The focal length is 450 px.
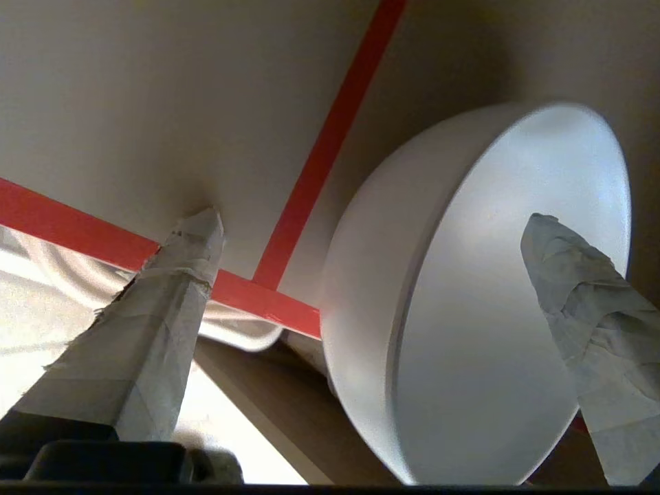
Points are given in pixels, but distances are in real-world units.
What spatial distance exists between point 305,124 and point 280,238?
6.0 cm

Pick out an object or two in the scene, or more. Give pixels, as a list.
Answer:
- white dish [473, 310]
- red-taped shelf [67, 123]

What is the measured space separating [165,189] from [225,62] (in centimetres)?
6.6

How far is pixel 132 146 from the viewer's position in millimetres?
201

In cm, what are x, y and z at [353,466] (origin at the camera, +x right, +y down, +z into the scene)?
(1.9, 17.6, 35.5)

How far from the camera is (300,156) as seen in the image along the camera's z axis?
0.231 metres

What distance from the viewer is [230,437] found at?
75.0 centimetres

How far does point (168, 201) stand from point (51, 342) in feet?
1.537

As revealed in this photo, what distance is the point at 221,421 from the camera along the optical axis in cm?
73.5

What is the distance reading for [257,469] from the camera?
794 millimetres

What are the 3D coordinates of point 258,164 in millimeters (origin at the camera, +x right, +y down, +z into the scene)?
(-36, -42, 227)

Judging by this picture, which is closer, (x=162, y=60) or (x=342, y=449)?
(x=162, y=60)

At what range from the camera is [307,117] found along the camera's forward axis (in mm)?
226

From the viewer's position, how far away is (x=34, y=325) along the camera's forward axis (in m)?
0.545

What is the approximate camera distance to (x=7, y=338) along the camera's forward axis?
53.2 centimetres

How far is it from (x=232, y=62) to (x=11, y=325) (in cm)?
49.7
